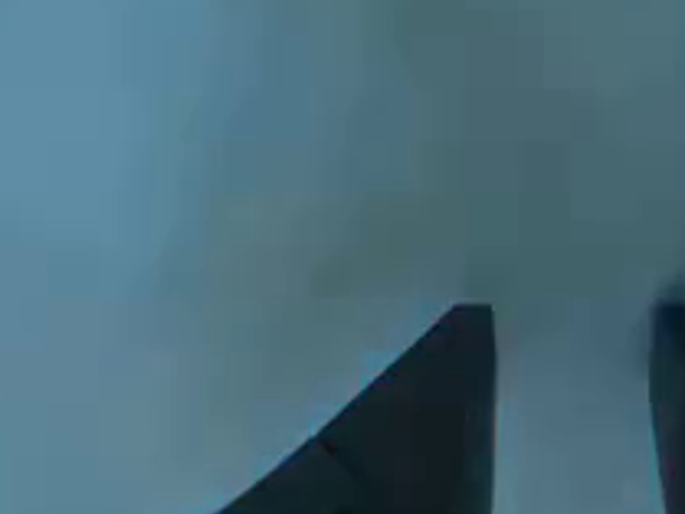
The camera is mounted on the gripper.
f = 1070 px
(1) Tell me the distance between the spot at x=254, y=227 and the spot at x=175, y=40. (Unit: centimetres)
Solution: 2.2 centimetres
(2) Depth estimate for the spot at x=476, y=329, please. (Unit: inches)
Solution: 3.8 inches
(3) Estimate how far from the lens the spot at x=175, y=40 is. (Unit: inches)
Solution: 4.2 inches
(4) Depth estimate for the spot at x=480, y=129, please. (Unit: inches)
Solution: 4.0 inches
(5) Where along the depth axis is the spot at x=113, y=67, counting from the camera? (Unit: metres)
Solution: 0.111 metres
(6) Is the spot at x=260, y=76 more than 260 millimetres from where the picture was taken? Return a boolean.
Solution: false
